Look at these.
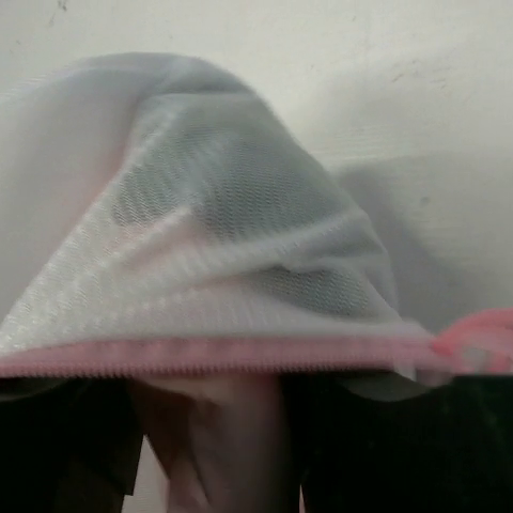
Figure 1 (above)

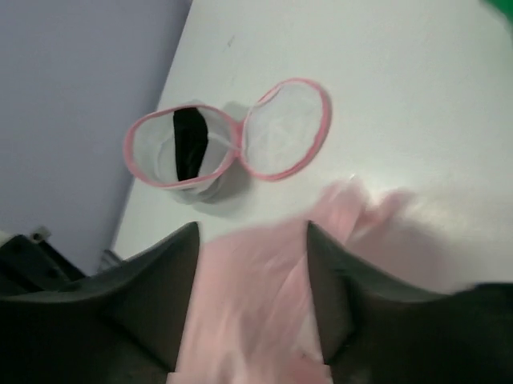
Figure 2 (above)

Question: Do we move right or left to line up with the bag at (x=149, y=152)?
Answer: Left.

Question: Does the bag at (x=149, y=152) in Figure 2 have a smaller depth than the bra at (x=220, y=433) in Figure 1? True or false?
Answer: False.

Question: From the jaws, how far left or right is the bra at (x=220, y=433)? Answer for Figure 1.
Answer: Right by 0.4 cm.

